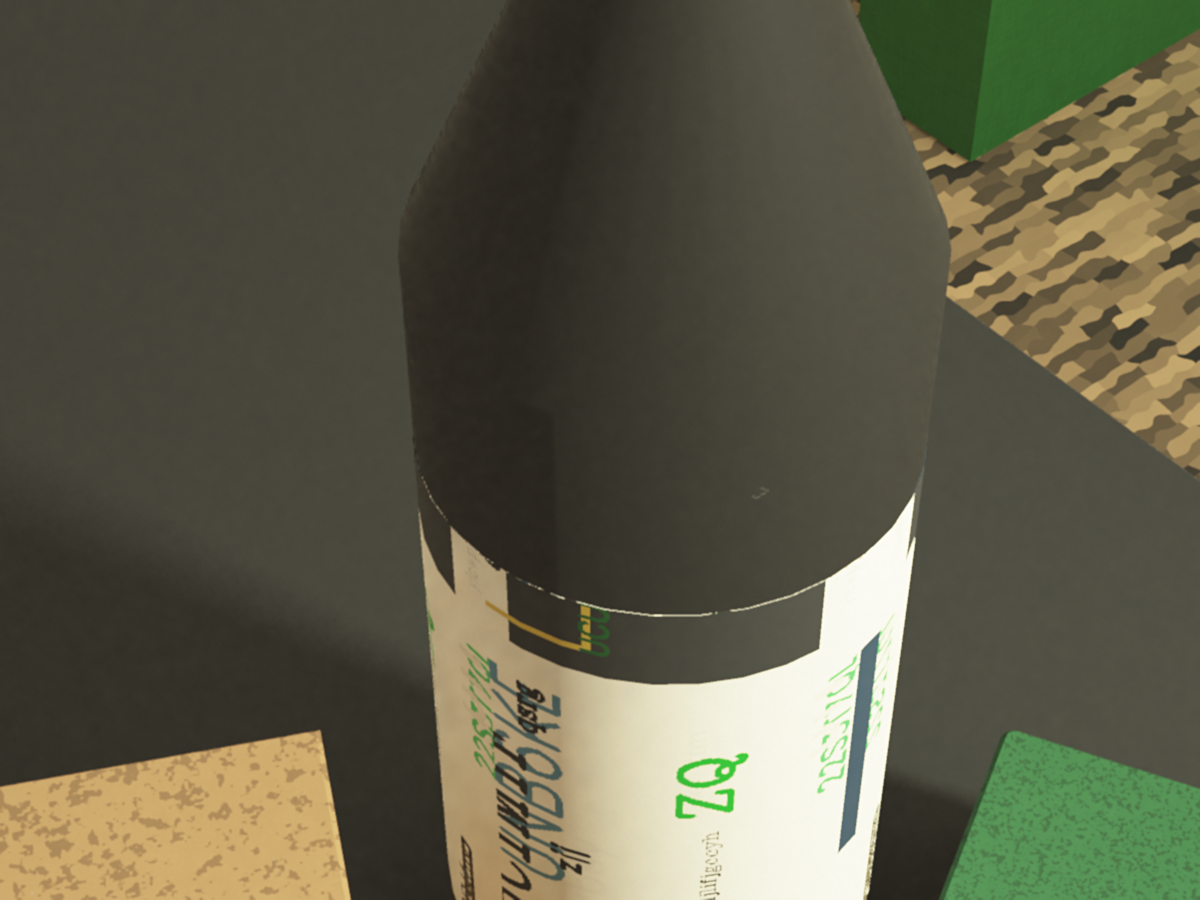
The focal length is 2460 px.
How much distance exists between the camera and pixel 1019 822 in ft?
1.49

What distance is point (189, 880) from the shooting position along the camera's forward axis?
368 mm

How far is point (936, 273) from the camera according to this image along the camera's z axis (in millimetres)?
328

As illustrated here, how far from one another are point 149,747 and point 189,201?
6.87 inches

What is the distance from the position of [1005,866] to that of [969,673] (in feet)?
0.26

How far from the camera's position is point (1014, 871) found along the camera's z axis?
1.466 ft

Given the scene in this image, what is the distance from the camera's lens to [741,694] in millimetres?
353

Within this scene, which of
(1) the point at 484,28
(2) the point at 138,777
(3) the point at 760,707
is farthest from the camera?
(1) the point at 484,28

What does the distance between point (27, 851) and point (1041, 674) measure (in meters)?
0.23

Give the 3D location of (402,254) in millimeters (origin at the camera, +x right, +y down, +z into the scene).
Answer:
(-27, -27, 334)

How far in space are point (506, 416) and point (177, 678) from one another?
0.22 m

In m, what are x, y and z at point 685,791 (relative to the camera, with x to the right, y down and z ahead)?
(0.013, 0.051, 0.367)

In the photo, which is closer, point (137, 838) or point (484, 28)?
point (137, 838)

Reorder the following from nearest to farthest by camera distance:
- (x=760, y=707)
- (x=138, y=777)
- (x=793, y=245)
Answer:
(x=793, y=245)
(x=760, y=707)
(x=138, y=777)

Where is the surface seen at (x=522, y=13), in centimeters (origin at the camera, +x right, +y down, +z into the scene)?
(-1.0, -5.4, 30.6)

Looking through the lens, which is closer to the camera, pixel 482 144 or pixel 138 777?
pixel 482 144

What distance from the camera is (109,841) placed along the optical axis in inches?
14.69

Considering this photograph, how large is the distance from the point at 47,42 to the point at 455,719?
13.94 inches

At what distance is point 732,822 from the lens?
1.230ft

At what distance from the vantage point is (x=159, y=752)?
1.669ft

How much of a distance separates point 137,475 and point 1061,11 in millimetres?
1289

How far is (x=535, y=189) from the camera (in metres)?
0.31

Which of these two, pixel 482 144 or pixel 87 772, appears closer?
pixel 482 144
